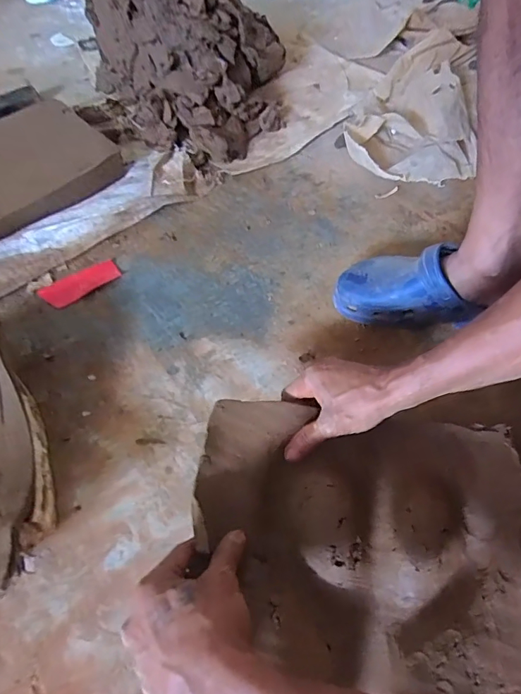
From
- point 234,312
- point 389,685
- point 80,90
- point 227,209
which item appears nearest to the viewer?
point 389,685

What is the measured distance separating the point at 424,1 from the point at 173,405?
4.172ft

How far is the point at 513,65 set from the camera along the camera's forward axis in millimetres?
354

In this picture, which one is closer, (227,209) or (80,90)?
(227,209)

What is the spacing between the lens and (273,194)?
0.787 meters

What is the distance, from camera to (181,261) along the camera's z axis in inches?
28.41

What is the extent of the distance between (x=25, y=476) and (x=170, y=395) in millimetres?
169

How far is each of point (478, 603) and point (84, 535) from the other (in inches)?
15.74

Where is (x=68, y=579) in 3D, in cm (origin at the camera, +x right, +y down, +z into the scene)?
(-18.2, 23.7, 46.7)

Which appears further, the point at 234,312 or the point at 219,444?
the point at 234,312

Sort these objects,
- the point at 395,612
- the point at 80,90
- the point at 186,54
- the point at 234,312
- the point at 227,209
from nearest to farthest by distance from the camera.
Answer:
the point at 395,612 < the point at 234,312 < the point at 227,209 < the point at 186,54 < the point at 80,90

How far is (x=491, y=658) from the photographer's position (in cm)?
29.9

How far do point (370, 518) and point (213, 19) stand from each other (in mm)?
898

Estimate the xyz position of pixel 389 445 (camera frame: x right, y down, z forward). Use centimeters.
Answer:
(14.2, 10.8, 43.7)

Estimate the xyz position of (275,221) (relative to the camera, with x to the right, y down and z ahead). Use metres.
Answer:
(0.038, -0.203, 0.747)

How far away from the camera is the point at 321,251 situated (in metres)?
0.687

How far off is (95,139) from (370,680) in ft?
3.103

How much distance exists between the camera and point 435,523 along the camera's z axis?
1.199 ft

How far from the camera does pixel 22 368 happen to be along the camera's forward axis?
639mm

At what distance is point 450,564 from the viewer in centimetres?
35.9

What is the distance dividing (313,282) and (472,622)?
0.474m

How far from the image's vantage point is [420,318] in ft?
1.787
